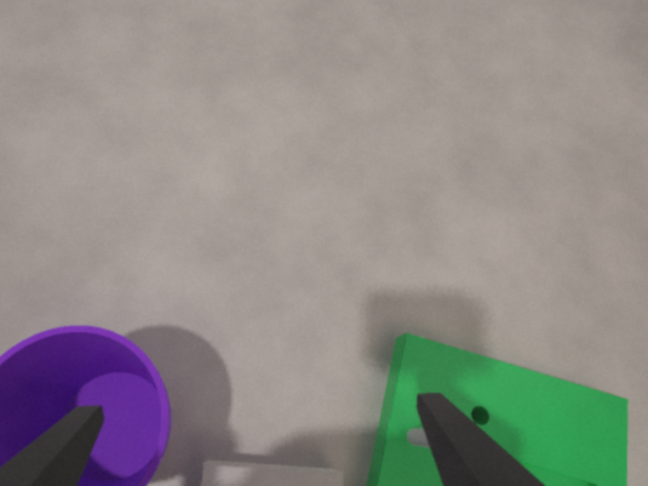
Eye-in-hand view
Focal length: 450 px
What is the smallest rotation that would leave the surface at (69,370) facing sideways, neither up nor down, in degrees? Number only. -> 9
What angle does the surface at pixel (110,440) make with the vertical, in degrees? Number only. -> 90
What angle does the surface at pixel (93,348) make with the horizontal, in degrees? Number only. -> 82
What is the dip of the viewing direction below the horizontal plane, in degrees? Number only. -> 66
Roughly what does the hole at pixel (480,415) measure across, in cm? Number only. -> 0.9
